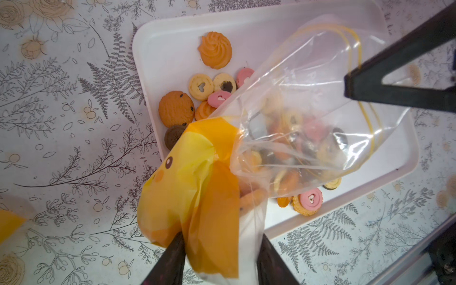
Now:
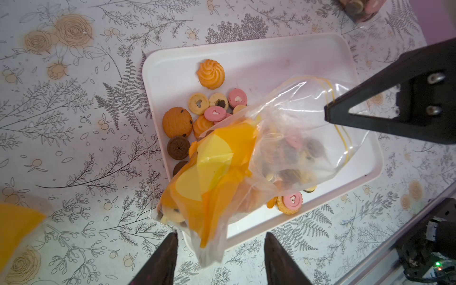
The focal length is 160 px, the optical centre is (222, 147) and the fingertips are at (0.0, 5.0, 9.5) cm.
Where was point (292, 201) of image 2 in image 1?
[311, 200]
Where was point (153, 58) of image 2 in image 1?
[145, 31]
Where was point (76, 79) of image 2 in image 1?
[56, 58]
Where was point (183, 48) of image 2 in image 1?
[181, 18]
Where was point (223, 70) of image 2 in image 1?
[230, 45]
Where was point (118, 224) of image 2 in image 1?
[110, 227]
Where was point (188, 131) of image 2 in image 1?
[188, 119]
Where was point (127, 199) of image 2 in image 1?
[120, 199]
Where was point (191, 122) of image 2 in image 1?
[192, 109]
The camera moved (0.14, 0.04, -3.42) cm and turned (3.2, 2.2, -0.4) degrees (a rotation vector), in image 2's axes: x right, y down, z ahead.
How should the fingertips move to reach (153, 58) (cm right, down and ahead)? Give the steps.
In image 1: (145, 31)
Lens distortion: small
Corrected for the turn = (145, 31) rotated by (-3.2, -2.2, 0.4) degrees = (141, 42)
Parallax in y = 42 - 58 = -16 px
Pixels from centre = 42 - 147 = -105 px
Depth = (focal length · move down - pixels from centre · move ahead) / parallax = (160 · 0.04 - (-105) · (-3.42)) / (-16) = (6.4 - 359.1) / (-16) = -352.7 / (-16) = 22.0 cm
Right of the camera ≈ -9.5 cm
Down from the camera ≈ -11.5 cm
Offset = (right, down, depth) - fingertips = (-9.5, -11.5, 22.0) - (0.0, 5.0, 9.5) = (-9.5, -16.5, 12.5) cm
Between the fingers? no
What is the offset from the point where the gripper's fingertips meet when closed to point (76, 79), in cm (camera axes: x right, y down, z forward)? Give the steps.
In image 1: (56, 58)
Lens distortion: small
Corrected for the turn = (56, 58) rotated by (-3.2, -2.2, 0.4) degrees = (49, 65)
Parallax in x = 49 - 76 = -27 px
Pixels from centre = 49 - 222 = -173 px
Depth = (focal length · move right - pixels from centre · move ahead) / parallax = (160 · 0.14 - (-173) · (-3.42)) / (-27) = (22.4 - 591.66) / (-27) = -569.26 / (-27) = 21.1 cm
Right of the camera ≈ -19.3 cm
Down from the camera ≈ -8.6 cm
Offset = (right, down, depth) - fingertips = (-19.3, -8.6, 21.1) - (0.0, 5.0, 9.5) = (-19.3, -13.6, 11.6) cm
Between the fingers? no
